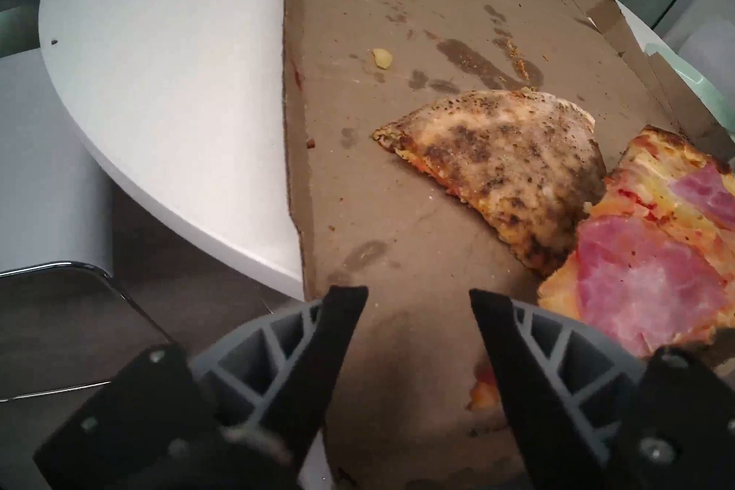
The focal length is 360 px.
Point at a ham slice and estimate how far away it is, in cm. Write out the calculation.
Pixel: (648, 286)
Edges: (578, 245), (699, 324)
Span in pixels = √((699 − 578)² + (324 − 245)²) = 145 px
Physical span ≈ 5.7 cm
Depth = focal length × physical span / span in pixels = 360 × 5.7 / 145 = 14.2 cm
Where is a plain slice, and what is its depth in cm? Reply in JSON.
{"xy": [518, 155], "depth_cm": 21.6}
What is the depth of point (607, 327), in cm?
13.4
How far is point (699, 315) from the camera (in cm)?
12.4
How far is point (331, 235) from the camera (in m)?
0.162
